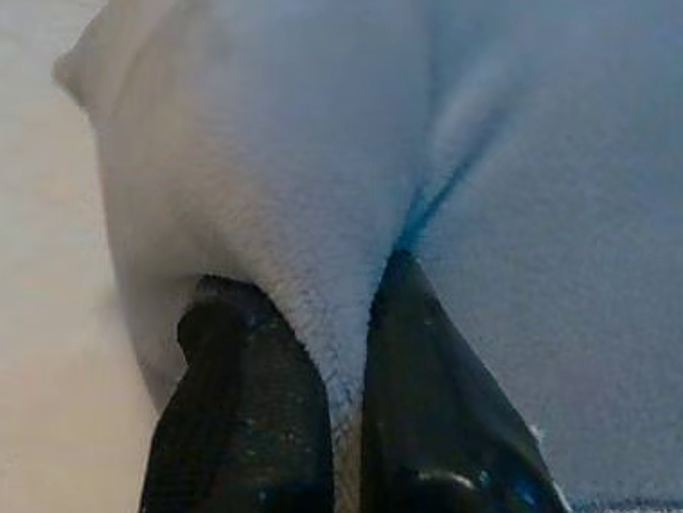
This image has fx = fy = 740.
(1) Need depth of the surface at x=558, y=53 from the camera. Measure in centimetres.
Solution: About 12.1 cm.
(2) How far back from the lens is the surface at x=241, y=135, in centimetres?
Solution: Around 8.4 cm.
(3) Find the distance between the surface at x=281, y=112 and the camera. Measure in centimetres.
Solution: About 8.7 cm.
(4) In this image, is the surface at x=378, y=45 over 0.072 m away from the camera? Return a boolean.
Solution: true
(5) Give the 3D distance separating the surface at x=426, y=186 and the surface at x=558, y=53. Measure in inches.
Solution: My estimate is 1.5 in.
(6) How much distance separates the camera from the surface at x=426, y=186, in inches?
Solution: Close to 4.0 in.
